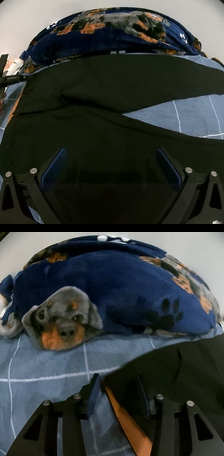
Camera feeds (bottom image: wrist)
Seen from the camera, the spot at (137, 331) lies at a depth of 18.1 cm.
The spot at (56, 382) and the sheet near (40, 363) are 3.8 cm apart.
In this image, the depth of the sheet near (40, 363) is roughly 12.3 cm.
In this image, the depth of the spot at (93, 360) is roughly 14.5 cm.
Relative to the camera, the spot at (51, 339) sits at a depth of 12.6 cm.
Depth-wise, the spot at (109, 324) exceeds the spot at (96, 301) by 2.4 cm.
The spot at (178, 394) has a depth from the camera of 12.1 cm.
